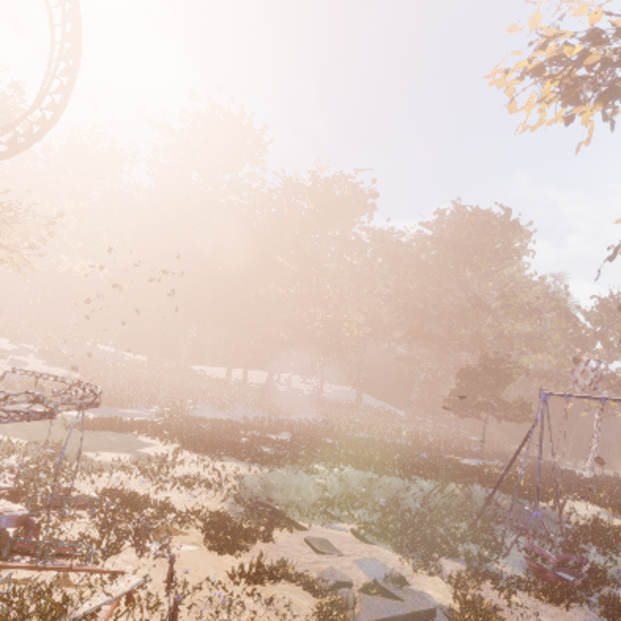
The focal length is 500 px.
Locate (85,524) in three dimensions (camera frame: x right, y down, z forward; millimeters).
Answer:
(-6347, 5995, 13633)

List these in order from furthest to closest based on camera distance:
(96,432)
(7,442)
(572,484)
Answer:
(572,484) > (96,432) > (7,442)

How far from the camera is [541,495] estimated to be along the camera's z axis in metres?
26.8

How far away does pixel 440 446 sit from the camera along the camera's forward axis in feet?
152

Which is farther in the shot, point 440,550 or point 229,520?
point 440,550

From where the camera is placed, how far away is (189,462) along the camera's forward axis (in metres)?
21.2

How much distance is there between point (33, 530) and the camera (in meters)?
11.5

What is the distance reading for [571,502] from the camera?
2858 centimetres

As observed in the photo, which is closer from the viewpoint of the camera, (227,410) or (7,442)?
(7,442)

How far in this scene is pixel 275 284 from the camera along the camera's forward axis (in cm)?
7297

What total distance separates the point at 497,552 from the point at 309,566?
342 inches

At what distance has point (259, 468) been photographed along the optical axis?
72.9 feet

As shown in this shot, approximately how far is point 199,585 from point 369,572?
5.79 m

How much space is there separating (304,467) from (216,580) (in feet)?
43.8

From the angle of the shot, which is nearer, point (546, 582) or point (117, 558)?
point (117, 558)

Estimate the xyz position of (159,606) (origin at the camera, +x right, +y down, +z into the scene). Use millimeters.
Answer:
(-2995, 5802, 9710)

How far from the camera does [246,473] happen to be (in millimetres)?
21425

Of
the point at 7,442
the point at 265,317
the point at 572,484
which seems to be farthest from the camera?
the point at 265,317

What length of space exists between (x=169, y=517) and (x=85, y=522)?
268cm

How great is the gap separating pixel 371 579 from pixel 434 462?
21624 millimetres

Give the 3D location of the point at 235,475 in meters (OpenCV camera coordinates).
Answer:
(-3.22, 6.87, 20.90)

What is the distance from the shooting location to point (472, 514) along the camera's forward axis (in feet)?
83.0

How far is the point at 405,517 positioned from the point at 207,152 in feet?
203
